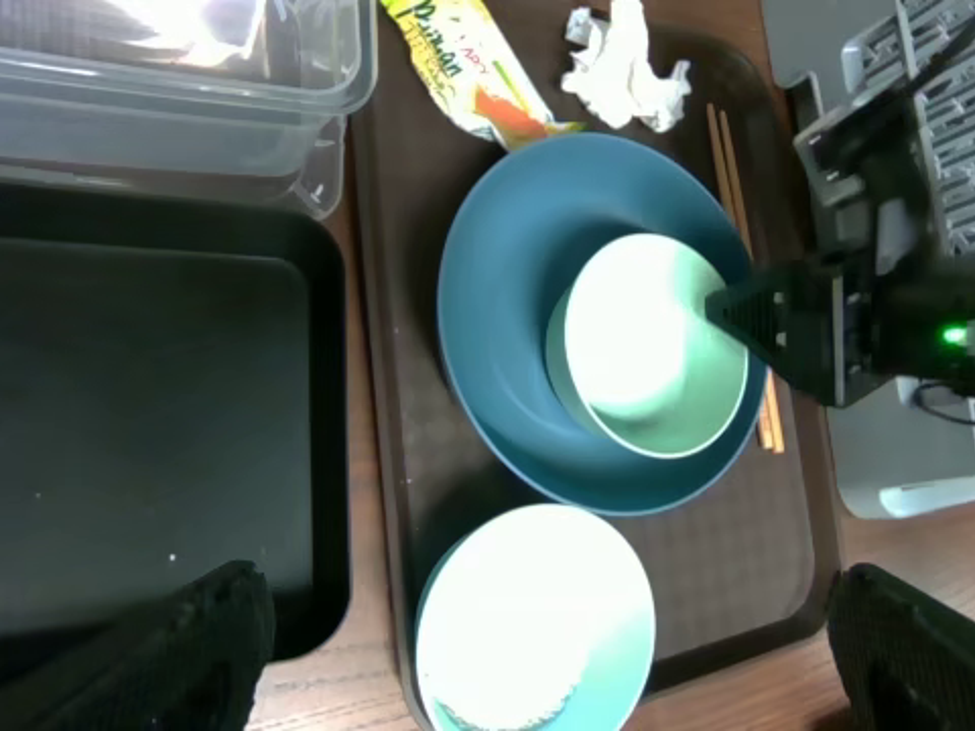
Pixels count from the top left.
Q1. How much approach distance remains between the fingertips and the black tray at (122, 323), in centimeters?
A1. 18.8

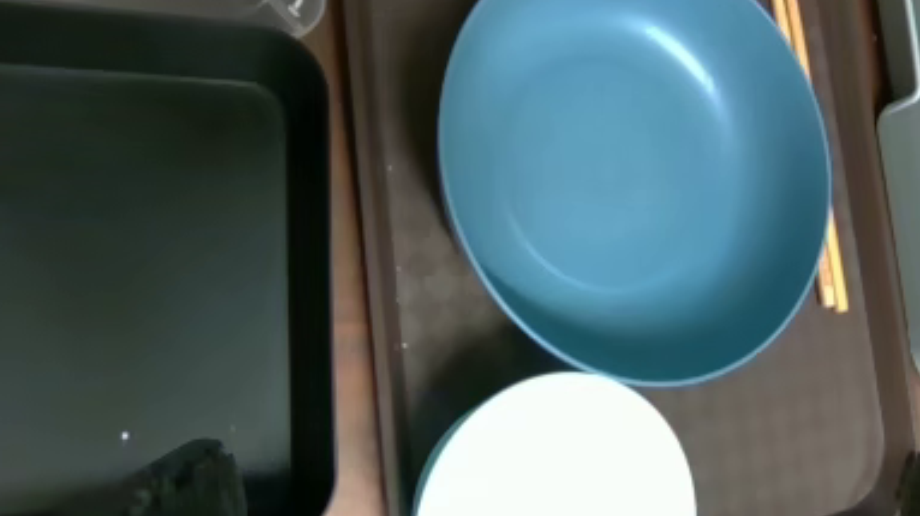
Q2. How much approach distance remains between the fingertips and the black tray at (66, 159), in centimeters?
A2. 18.8

